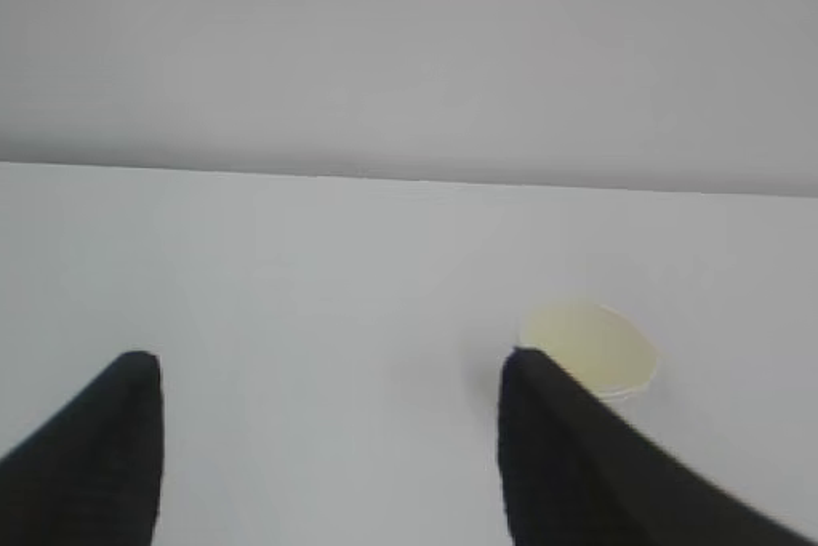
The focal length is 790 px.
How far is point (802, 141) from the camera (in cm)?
69.9
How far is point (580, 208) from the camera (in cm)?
68.2
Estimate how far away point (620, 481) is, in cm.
8.1
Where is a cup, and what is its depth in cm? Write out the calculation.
Position in the image: (588, 349)
Edge pixels: (537, 308), (649, 382)
Span in pixels = sqrt((649 - 537)^2 + (382 - 308)^2) = 134 px
Physical span ≈ 7.4 cm
Depth = focal length * physical span / span in pixels = 790 * 7.4 / 134 = 43.6 cm
